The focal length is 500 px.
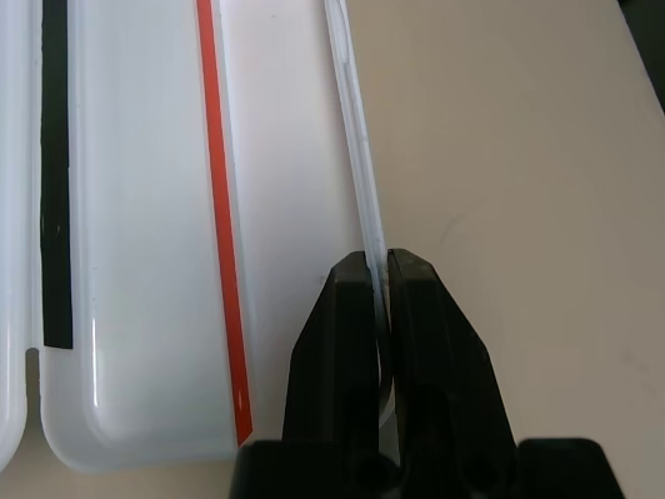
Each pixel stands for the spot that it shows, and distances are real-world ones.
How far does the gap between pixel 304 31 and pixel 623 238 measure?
107 millimetres

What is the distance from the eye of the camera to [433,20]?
6.05 inches

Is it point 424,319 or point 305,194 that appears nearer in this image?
point 424,319

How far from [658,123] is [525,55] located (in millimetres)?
41

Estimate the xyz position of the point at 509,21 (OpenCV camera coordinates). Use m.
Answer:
(0.054, -0.069, 0.149)

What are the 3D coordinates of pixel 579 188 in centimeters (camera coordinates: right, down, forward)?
(6.6, -1.6, 13.1)

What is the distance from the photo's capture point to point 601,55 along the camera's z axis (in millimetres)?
140

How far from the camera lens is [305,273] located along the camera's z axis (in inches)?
5.18

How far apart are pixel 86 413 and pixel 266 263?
60 millimetres

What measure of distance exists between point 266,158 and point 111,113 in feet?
0.163

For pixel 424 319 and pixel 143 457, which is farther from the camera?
pixel 143 457

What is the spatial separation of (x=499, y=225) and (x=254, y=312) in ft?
0.228

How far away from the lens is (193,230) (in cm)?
13.7

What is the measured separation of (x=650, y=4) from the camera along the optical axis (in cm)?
29.6

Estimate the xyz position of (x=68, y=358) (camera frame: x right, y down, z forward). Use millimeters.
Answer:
(-69, 28, 129)

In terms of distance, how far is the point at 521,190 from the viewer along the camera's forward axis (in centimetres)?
13.4

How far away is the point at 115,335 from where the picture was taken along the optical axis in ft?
0.433

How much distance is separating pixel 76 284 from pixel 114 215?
2.1cm

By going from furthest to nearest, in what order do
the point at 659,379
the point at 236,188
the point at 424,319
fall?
the point at 236,188
the point at 659,379
the point at 424,319

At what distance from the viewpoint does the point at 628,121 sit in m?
0.133

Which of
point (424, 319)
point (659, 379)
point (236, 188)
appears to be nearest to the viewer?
point (424, 319)

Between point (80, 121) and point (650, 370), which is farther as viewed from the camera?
point (80, 121)

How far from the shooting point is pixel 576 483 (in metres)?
0.058
